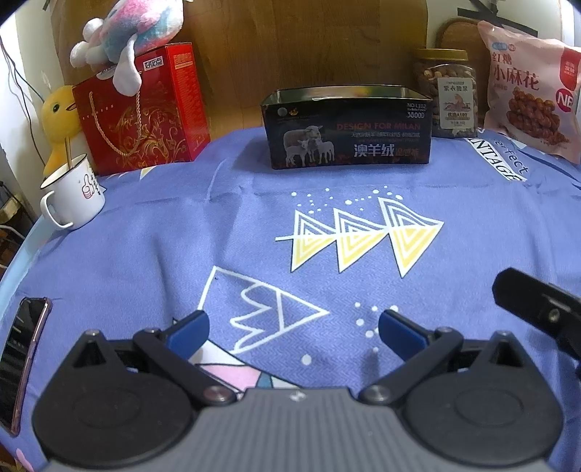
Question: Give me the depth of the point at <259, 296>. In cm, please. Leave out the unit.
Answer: 18.7

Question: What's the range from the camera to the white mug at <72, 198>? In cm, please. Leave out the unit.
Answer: 27.0

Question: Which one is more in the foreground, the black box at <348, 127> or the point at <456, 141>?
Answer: black box at <348, 127>

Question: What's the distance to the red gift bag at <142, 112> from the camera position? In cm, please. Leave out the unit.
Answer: 32.6

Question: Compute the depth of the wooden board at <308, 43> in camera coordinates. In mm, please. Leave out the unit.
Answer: 360

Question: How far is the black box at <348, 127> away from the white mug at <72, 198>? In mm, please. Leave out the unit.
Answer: 373

